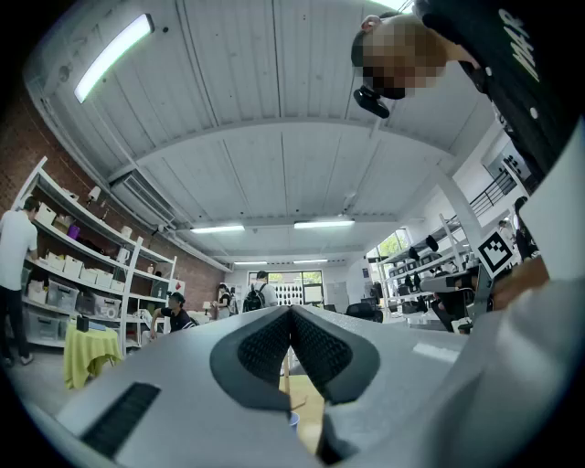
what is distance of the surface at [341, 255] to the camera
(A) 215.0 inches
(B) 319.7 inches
A
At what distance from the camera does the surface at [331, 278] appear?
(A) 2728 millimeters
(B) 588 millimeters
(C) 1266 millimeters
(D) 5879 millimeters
D
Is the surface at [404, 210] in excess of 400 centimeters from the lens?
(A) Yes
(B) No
B
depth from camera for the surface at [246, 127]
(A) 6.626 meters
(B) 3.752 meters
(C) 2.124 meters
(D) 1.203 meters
D
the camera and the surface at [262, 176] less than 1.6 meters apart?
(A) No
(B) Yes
A
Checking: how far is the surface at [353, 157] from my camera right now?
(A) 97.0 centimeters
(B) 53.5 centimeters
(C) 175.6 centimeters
C
